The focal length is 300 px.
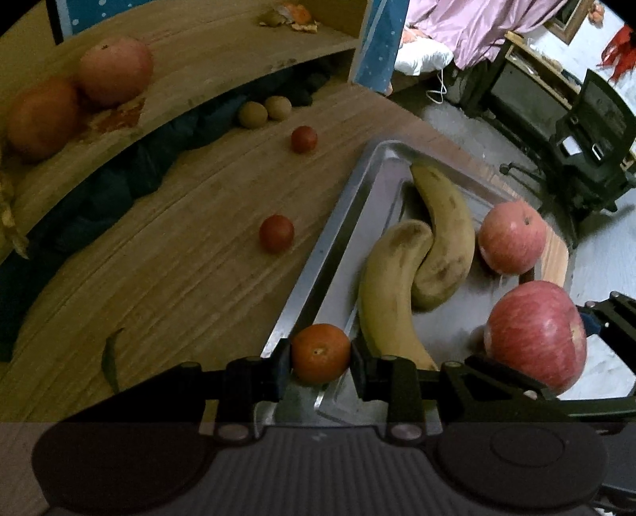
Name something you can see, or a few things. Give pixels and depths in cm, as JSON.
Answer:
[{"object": "orange", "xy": [321, 353], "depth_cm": 13.8}, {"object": "tray", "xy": [338, 222], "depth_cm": 21.2}]

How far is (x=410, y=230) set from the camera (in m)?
0.202

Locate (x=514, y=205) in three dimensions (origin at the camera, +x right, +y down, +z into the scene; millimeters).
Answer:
(165, -59, 205)

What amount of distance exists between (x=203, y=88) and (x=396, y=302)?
8.53 inches

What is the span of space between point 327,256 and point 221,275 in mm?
75

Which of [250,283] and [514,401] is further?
[250,283]

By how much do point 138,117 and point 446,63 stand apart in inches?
75.06

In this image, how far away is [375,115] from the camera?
0.297 meters

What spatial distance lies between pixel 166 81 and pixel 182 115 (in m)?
0.041

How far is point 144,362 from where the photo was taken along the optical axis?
163 millimetres

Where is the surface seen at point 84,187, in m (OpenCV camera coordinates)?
(-0.175, -0.065, 0.160)

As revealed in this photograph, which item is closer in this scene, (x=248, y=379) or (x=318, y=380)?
(x=248, y=379)

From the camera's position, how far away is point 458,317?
210mm

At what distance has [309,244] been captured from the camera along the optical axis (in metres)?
0.216

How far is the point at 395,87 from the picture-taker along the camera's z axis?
4.064ft

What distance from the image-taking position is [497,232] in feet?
0.669

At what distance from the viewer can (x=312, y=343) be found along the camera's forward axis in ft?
0.460

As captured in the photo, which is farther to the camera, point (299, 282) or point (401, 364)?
point (299, 282)
